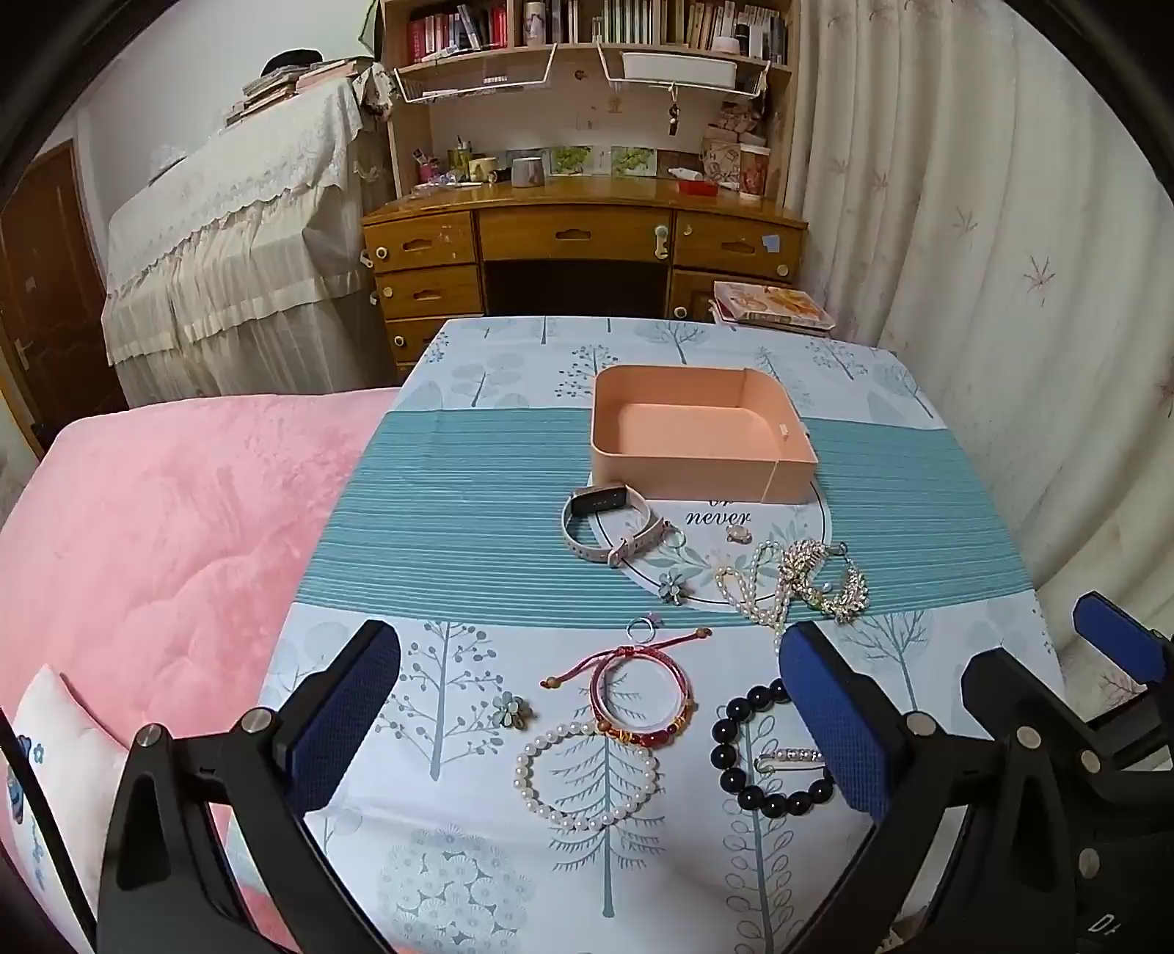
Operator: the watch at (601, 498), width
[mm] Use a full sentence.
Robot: The span of the watch at (601, 498) from edge to edge is 64mm.
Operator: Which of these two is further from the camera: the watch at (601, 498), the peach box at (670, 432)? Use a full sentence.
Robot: Out of the watch at (601, 498) and the peach box at (670, 432), the one further from the camera is the peach box.
